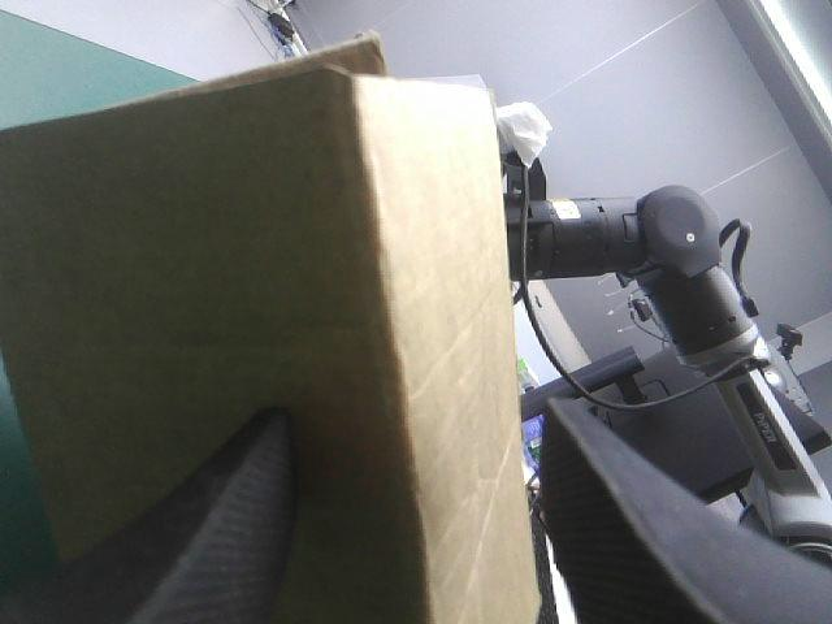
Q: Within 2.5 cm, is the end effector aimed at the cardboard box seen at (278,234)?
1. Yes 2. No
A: 2
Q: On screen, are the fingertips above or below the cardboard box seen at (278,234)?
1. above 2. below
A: 2
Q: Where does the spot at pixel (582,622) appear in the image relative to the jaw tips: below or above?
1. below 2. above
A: 1
